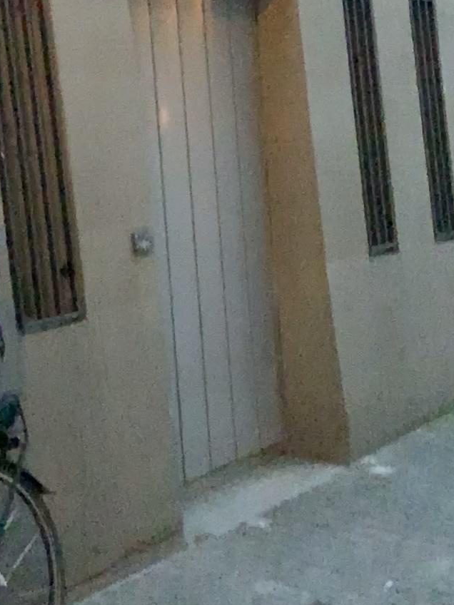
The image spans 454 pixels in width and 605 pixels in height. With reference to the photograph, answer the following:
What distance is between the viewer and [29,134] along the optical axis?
3.91m

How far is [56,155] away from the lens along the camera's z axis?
13.2 feet

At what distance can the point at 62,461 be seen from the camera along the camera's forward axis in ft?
12.9

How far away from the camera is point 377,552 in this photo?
4174 mm

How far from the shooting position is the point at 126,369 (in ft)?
13.6
